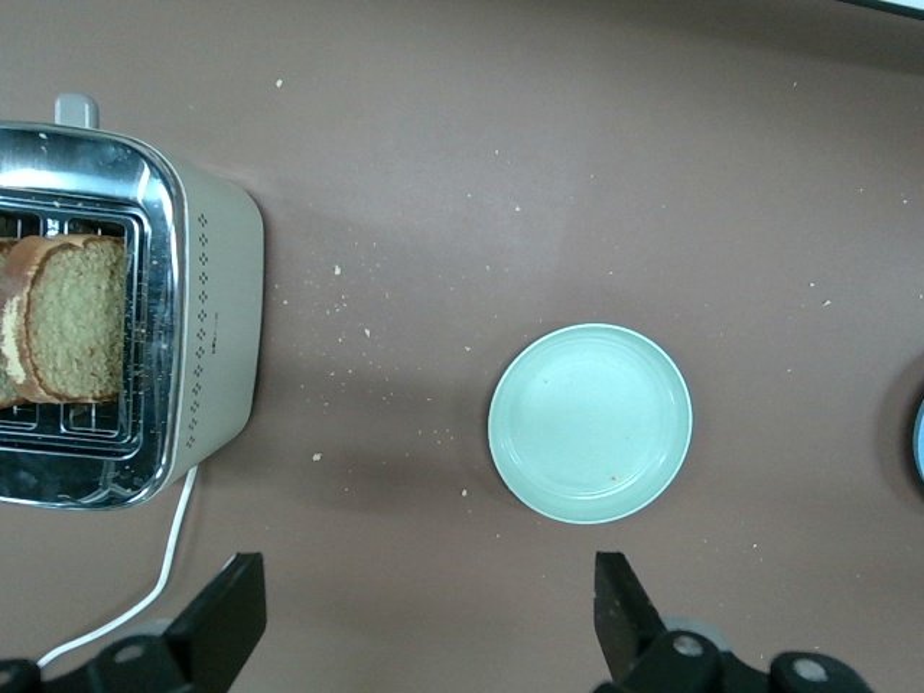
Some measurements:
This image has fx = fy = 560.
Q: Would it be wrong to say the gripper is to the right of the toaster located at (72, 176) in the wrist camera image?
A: no
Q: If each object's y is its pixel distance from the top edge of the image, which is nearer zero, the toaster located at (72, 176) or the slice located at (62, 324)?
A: the toaster
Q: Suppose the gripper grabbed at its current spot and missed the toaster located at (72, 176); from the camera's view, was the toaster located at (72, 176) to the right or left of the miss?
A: left
